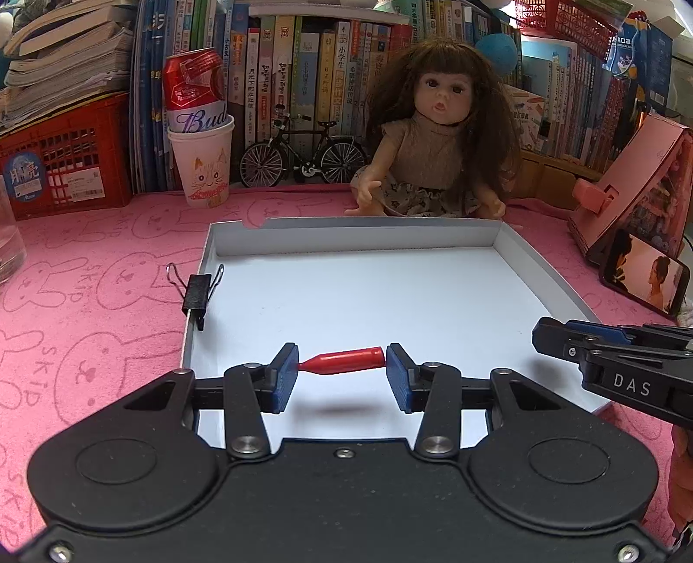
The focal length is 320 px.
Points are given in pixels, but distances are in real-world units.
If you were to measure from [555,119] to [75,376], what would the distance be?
692mm

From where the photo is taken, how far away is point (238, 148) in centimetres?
39.3

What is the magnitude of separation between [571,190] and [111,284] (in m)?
0.679

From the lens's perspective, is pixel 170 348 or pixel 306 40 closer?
pixel 170 348

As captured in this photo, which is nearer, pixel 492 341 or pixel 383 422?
pixel 383 422

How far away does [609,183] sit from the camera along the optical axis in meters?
0.343

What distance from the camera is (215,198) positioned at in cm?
35.0

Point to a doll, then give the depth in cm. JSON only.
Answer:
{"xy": [433, 130], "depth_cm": 33.1}

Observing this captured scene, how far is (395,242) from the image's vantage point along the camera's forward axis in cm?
31.1

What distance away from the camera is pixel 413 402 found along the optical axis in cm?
10.0

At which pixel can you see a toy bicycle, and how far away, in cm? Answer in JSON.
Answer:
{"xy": [303, 152], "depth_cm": 40.9}

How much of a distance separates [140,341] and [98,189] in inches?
10.84

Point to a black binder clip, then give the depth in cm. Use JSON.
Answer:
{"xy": [197, 292], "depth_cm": 18.6}

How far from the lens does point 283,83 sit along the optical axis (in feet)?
1.185

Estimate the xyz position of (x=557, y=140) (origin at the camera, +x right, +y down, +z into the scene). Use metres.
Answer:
(0.377, -0.235, 0.447)

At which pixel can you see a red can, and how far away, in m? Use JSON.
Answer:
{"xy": [195, 88], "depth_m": 0.256}

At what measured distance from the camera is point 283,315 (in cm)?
22.7

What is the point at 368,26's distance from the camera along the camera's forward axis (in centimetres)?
33.2

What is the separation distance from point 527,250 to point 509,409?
0.274m

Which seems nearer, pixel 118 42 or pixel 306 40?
pixel 118 42

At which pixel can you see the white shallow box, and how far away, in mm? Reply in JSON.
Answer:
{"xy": [373, 251], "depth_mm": 304}

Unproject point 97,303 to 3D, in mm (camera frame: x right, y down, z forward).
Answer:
(-203, 25, 209)

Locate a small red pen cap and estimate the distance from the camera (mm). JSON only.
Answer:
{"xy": [347, 360], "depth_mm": 145}
